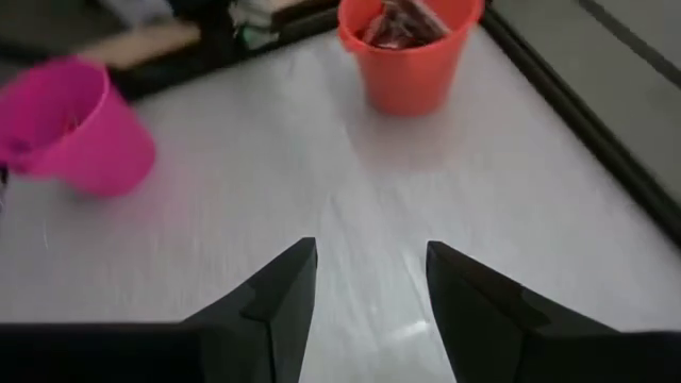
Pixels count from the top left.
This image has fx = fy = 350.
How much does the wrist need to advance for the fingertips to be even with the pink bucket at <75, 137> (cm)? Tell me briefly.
Roughly 24.5 centimetres.

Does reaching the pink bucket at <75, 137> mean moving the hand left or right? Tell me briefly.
Left, judging by the image.

